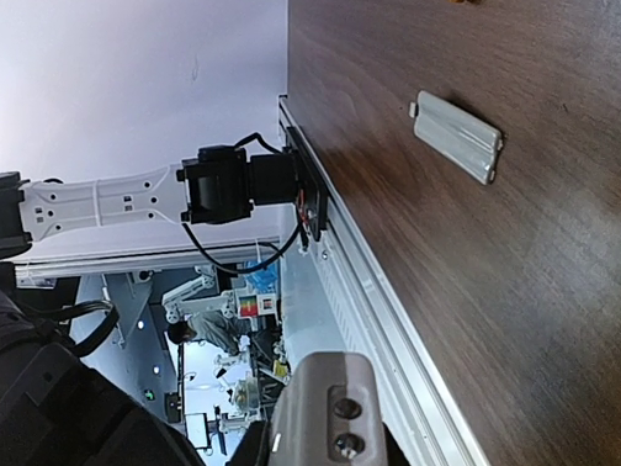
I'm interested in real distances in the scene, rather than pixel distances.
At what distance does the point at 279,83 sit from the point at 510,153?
1.812 ft

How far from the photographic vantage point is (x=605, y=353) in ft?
0.34

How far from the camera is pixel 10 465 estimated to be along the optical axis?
8.5 centimetres

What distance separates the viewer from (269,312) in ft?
3.29

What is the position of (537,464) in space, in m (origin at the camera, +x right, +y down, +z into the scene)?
(0.090, 0.093, 0.132)

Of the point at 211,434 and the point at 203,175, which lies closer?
the point at 203,175

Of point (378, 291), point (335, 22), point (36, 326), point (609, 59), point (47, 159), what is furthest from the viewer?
point (47, 159)

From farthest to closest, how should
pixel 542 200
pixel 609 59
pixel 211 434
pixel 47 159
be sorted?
pixel 211 434 > pixel 47 159 > pixel 542 200 > pixel 609 59

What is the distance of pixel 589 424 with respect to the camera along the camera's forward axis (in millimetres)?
107

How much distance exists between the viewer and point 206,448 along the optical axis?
307.2 cm

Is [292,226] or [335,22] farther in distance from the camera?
[292,226]

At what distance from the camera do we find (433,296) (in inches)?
8.59

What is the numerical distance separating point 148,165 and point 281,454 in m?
0.67

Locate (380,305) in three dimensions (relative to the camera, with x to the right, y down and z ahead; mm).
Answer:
(51, 53, 302)

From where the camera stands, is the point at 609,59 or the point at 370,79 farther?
the point at 370,79

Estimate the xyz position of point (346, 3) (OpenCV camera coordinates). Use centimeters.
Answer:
(2.9, -18.2, 29.6)

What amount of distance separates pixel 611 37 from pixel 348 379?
0.369 ft

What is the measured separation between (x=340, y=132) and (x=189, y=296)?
46.00 inches

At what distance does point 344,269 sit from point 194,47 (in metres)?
0.42

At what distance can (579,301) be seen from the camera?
11.4 centimetres

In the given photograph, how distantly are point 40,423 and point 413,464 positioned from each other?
0.328 ft

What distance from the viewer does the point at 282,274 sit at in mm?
842

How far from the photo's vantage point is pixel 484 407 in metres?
0.17
